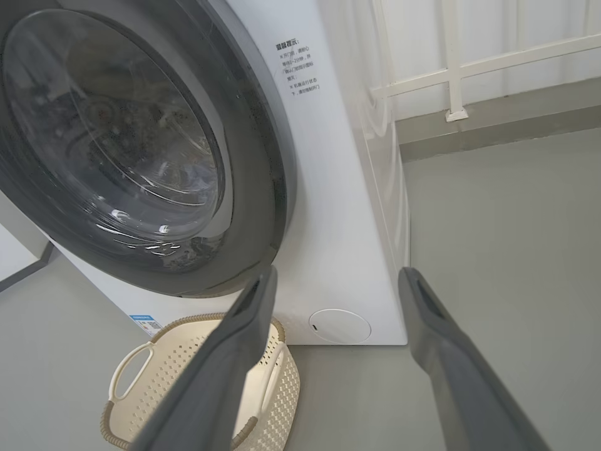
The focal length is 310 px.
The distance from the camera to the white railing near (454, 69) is 0.863 m.
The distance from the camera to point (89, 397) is 0.691 m.
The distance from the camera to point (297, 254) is 0.419 m.
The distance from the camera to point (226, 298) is 0.533 m.
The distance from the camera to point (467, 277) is 0.562 m.
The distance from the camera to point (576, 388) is 0.354 m.
